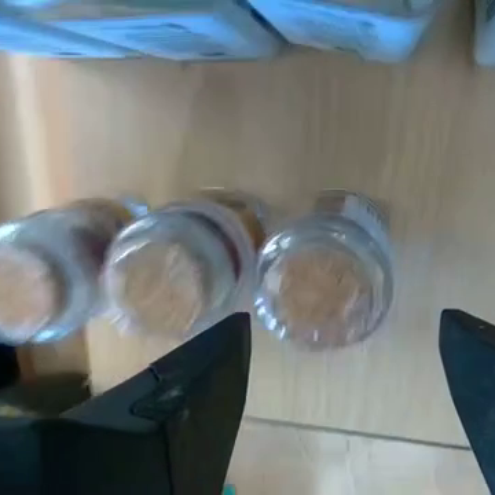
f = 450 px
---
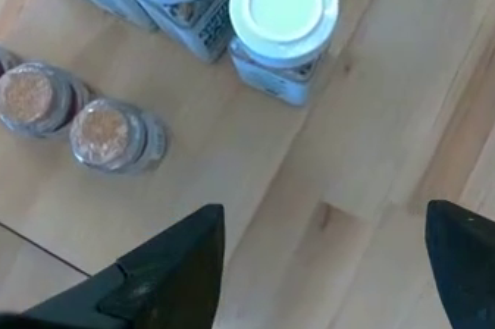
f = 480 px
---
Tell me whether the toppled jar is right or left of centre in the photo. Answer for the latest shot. left
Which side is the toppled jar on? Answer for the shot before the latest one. right
